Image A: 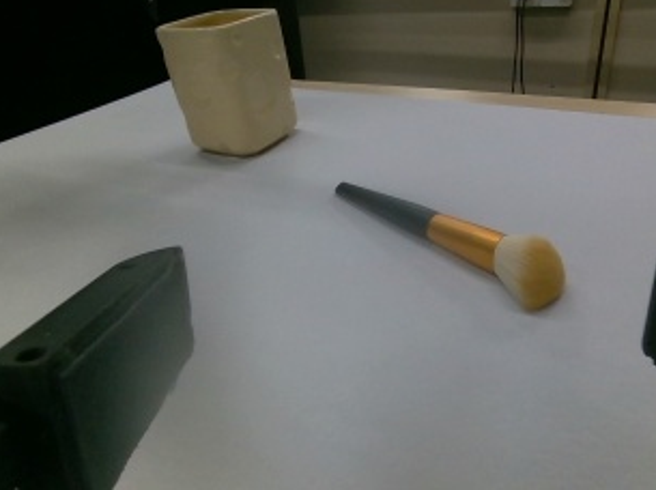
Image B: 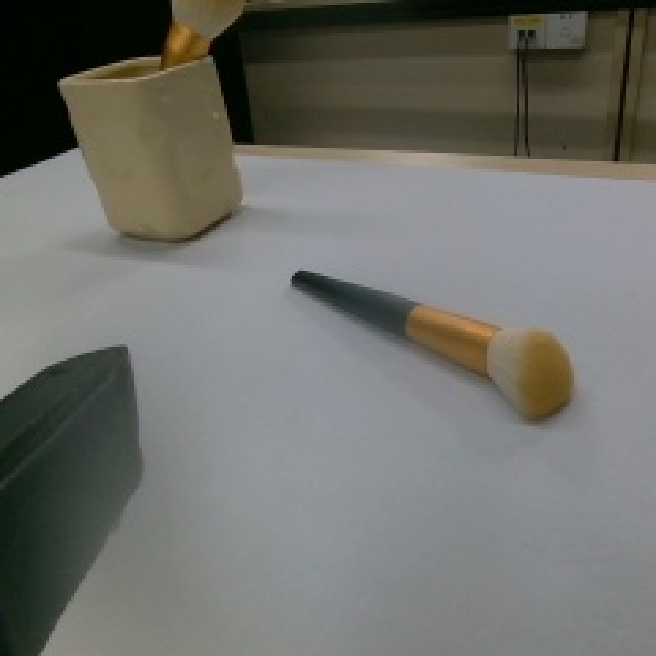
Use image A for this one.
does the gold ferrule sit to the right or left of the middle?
right

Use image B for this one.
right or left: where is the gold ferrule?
right

